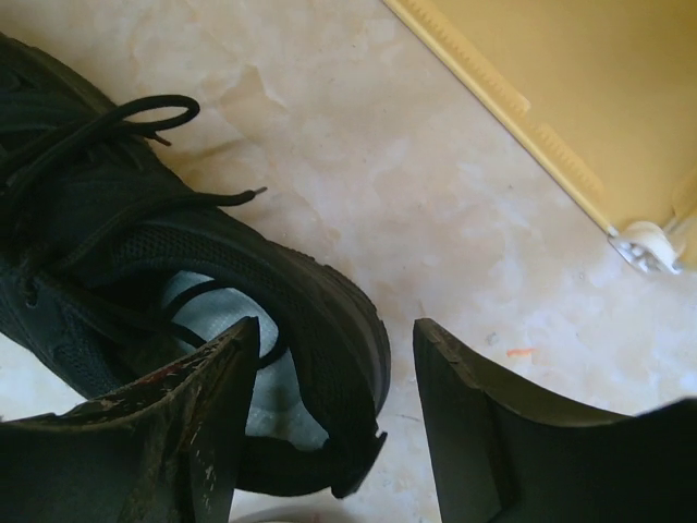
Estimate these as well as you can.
[request] the point at x=533, y=489 further than 30mm from cam
1. No 2. Yes
[reply] 2. Yes
[request] the point at x=549, y=374 further than 380mm from cam
1. Yes 2. No
[reply] 2. No
[request] the point at x=501, y=57 further than 290mm from cam
1. No 2. Yes
[reply] 1. No
[request] the point at x=102, y=323 further than 80mm from cam
1. Yes 2. No
[reply] 1. Yes
[request] the point at x=478, y=173 further than 300mm from cam
1. No 2. Yes
[reply] 1. No
[request] the point at x=692, y=242 further than 510mm from cam
1. No 2. Yes
[reply] 1. No
[request] Camera distance of the point at x=535, y=409?
1. 41mm 2. 24mm 3. 115mm 4. 69mm
[reply] 4. 69mm
